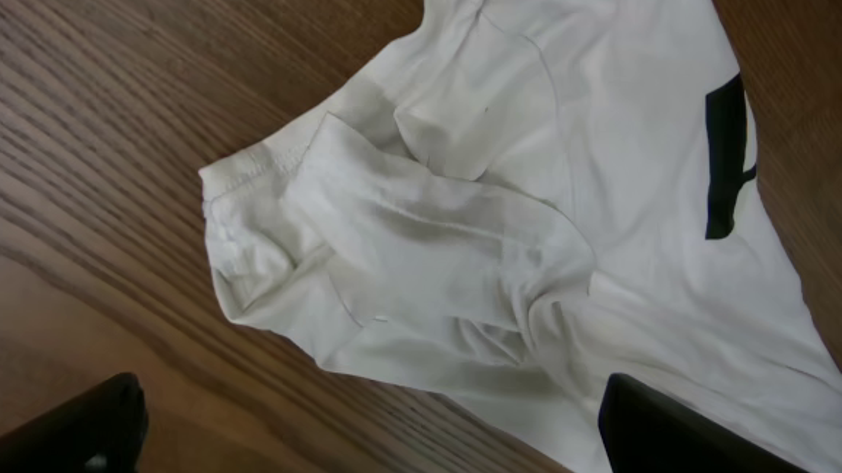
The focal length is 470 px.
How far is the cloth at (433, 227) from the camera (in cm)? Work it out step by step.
True size ≈ 30.2 cm
Endpoints: (207, 227), (771, 227)
Size in the image = 771 - 207 = 564 px
Depth = focal length · true size / size in the image = 470 · 30.2 / 564 = 25.2 cm
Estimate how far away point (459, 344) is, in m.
0.269
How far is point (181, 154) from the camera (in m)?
0.205
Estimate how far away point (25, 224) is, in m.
0.210
